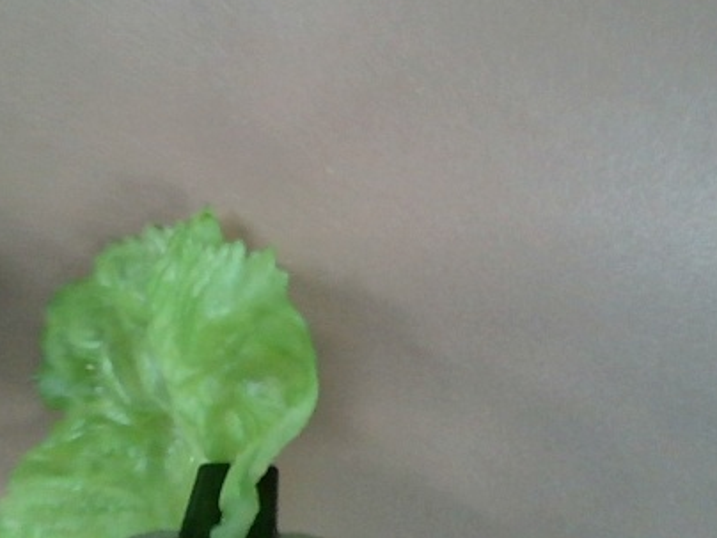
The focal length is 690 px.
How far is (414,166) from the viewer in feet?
0.56

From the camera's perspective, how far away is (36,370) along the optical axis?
18.5 cm

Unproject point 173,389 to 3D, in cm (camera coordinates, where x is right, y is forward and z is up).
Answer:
(-4.5, 16.3, -2.9)

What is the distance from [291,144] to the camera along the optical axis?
171 mm

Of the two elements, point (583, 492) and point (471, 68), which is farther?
point (583, 492)

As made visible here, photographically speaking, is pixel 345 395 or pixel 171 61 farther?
pixel 345 395

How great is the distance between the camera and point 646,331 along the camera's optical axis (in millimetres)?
183

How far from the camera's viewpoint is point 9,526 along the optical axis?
6.75 inches

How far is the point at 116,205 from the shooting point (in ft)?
0.57

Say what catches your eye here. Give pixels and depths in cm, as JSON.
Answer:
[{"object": "crinkly green lettuce leaf", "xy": [167, 371], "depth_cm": 16.4}]

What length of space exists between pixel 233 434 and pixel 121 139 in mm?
79

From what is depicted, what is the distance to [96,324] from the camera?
174mm

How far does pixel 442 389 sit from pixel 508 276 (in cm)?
3.5

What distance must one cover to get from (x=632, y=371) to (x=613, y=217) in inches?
1.63

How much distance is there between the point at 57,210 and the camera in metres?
0.17

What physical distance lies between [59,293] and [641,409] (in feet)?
0.52

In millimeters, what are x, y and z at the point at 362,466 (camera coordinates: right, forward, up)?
(1, 192, -54)

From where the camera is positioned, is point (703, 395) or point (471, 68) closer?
point (471, 68)
